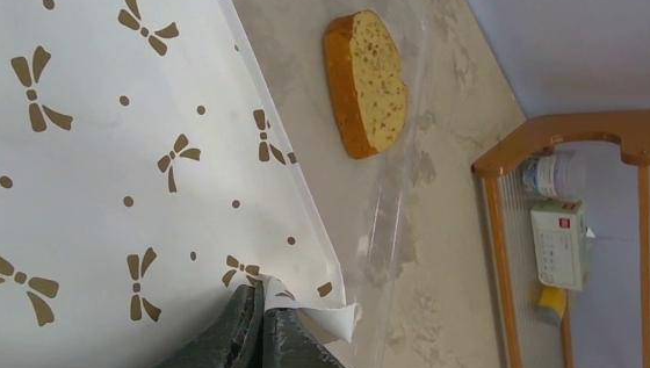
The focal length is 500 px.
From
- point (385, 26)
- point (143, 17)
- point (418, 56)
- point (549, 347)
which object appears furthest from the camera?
point (549, 347)

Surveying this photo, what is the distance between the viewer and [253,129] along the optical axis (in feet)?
0.503

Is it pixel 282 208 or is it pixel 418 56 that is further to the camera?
pixel 418 56

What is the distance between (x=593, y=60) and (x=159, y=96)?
0.573 m

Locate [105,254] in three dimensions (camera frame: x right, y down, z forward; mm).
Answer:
(-59, 19, 130)

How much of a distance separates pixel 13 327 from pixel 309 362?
0.077 meters

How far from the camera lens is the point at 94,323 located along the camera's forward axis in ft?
0.407

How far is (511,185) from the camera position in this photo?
0.616 meters

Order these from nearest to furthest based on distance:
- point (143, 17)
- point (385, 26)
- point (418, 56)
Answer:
point (143, 17) < point (385, 26) < point (418, 56)

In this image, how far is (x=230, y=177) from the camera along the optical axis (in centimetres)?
14.9

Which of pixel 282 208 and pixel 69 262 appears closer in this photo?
pixel 69 262

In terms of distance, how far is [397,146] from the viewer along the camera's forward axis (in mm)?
471

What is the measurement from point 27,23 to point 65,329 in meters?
0.078

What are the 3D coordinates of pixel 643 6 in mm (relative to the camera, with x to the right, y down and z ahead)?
(303, -168, 505)

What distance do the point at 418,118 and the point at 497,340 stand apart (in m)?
0.333

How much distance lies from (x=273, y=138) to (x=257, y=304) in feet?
0.175

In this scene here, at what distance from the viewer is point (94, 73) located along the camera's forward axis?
0.134 m

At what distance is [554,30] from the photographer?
0.571 metres

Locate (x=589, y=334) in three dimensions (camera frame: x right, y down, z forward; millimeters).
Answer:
(417, 240, 805)

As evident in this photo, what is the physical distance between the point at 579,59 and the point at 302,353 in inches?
23.76

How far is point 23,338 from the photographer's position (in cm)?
11.4

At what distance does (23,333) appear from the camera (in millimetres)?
114

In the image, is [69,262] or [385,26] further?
[385,26]
